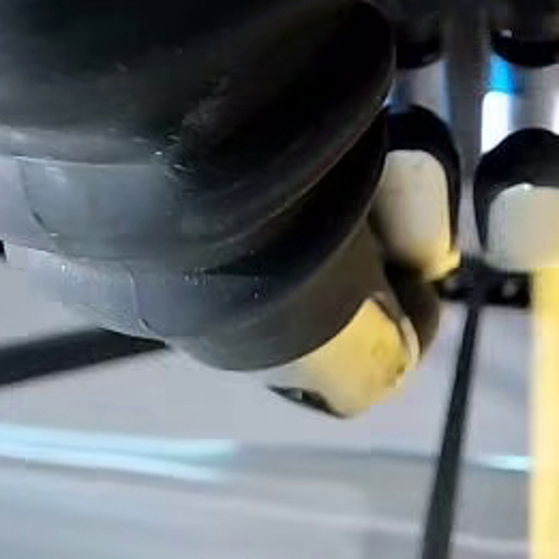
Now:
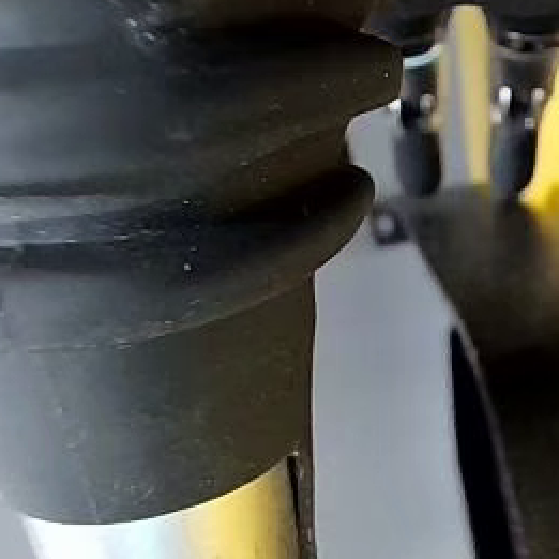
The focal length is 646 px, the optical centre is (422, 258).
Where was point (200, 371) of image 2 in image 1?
on the gripper
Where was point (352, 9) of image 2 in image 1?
on the gripper
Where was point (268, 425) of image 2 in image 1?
on the gripper
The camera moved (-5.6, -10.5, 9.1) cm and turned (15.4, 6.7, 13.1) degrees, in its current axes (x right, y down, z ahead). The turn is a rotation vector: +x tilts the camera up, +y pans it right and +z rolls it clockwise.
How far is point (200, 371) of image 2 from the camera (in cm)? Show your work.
Match in image 1: it moves with the camera, so can't triangulate
Depth ~ 6.5 cm
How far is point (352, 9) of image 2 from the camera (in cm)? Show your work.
Match in image 1: it moves with the camera, so can't triangulate
Depth ~ 6.4 cm
